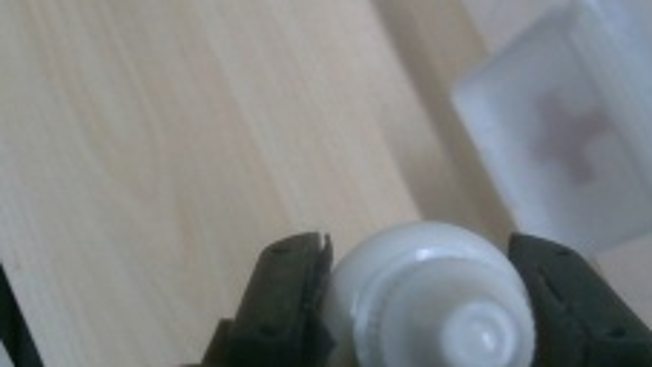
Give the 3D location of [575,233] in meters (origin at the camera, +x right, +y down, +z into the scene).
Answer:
(0.077, 0.015, 0.187)

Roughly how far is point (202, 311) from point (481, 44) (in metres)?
0.16

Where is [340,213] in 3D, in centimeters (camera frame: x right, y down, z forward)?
(0.6, 1.2, 24.9)

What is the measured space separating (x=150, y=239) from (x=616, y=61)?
176mm

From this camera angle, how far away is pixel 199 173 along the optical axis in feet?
0.83

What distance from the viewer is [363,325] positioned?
0.08m

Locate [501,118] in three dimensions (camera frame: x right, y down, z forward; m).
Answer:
(0.056, -0.020, 0.199)

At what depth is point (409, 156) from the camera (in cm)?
25.3

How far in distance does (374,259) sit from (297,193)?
0.538 ft

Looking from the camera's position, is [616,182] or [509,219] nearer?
[616,182]

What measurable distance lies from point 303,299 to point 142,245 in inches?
6.93

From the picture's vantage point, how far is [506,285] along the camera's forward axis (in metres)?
0.08

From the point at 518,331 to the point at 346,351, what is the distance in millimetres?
23

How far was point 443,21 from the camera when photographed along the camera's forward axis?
26.4cm

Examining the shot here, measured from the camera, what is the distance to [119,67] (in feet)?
0.85

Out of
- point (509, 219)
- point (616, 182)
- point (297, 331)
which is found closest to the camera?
point (297, 331)

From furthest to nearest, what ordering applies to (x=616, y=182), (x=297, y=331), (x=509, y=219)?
1. (x=509, y=219)
2. (x=616, y=182)
3. (x=297, y=331)

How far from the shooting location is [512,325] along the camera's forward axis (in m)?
0.08

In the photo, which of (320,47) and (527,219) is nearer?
(527,219)

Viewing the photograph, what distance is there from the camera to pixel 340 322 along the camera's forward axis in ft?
0.28

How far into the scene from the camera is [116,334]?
24.1 centimetres

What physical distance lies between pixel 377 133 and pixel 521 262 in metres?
0.16

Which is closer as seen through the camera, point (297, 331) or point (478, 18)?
point (297, 331)
